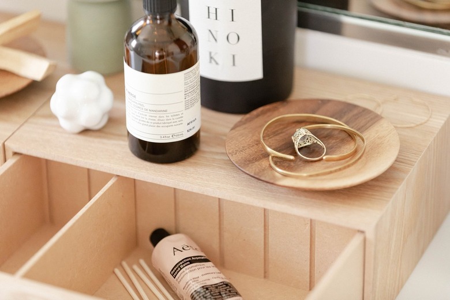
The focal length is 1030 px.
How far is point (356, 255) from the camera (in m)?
0.589
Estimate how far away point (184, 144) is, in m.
0.644
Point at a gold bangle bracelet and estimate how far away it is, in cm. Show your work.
Location: (326, 170)
Opposite edges: (277, 171), (363, 137)
Span in pixels = √((363 - 277)² + (171 - 137)²) = 92 px
Real span ≈ 5.6 cm
Distance from the camera = focal length · real span / span in pixels = 1030 · 5.6 / 92 = 62.7 cm
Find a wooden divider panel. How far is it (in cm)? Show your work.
Location: (90, 242)
Opposite edges: (49, 283), (134, 188)
Span in pixels = √((134 - 49)² + (283 - 188)²) = 127 px
Real span ≈ 7.9 cm
Distance from the camera = focal length · real span / span in pixels = 1030 · 7.9 / 127 = 64.1 cm
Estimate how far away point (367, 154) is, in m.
0.627
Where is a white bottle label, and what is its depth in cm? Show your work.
Location: (162, 104)
Opposite edges: (126, 104), (200, 105)
Span in pixels = √((200 - 126)² + (105 - 104)²) = 74 px
Real span ≈ 4.5 cm
Distance from the camera = focal length · real span / span in pixels = 1030 · 4.5 / 74 = 62.6 cm
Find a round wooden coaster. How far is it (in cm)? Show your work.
Location: (332, 140)
Opposite edges: (225, 143), (398, 145)
Span in pixels = √((398 - 225)² + (145 - 143)²) = 173 px
Real span ≈ 10.8 cm
Distance from the camera = focal length · real span / span in pixels = 1030 · 10.8 / 173 = 64.3 cm
